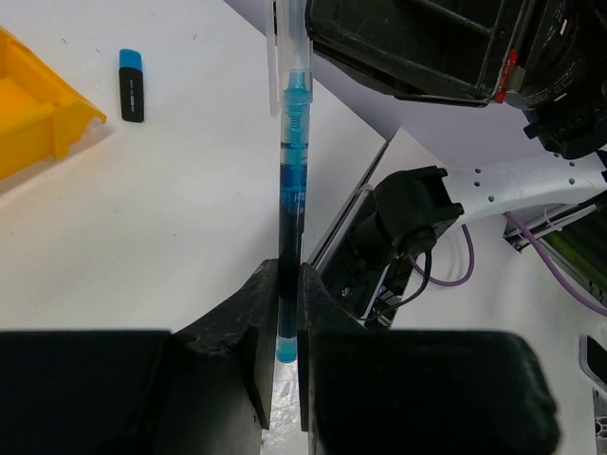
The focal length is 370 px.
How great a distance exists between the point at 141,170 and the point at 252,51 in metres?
0.309

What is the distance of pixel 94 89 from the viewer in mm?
435

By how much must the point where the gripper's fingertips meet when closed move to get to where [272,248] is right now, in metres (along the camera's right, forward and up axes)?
(-0.031, 0.298, -0.005)

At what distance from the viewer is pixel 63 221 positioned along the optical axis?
35.3cm

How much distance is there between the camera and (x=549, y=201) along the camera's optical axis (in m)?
0.418

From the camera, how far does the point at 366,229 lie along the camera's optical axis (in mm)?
464

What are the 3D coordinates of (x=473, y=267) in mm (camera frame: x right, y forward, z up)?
(280, 609, -61)

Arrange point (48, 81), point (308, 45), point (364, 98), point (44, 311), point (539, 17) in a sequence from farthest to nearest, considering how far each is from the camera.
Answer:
point (364, 98) > point (48, 81) > point (44, 311) > point (539, 17) > point (308, 45)

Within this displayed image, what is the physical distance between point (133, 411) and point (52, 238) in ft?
1.254

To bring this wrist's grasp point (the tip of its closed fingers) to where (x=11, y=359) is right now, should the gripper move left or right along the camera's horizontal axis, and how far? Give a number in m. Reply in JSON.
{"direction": "left", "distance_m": 0.020}

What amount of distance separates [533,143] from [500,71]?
554mm

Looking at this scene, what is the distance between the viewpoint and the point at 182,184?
43.2cm

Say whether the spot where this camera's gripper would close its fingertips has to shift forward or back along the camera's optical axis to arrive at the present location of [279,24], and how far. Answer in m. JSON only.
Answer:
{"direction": "back", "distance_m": 0.038}

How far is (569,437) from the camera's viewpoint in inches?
20.94

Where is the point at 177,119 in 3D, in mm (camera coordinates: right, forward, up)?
(-160, 471, 141)

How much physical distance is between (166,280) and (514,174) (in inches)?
15.19

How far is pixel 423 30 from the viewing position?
0.437 ft

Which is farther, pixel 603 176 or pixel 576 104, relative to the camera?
pixel 603 176

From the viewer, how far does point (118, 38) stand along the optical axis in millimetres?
487

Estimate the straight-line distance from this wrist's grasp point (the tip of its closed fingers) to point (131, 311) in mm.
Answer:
256

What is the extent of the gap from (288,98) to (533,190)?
1.248 feet

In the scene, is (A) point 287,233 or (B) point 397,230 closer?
(A) point 287,233

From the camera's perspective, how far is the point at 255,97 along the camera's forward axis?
0.558m

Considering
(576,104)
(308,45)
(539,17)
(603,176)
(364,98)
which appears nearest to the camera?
(308,45)

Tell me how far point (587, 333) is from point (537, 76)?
67.3 cm

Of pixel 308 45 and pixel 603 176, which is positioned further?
pixel 603 176

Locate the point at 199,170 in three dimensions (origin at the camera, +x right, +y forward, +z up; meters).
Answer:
(-0.126, 0.452, 0.074)
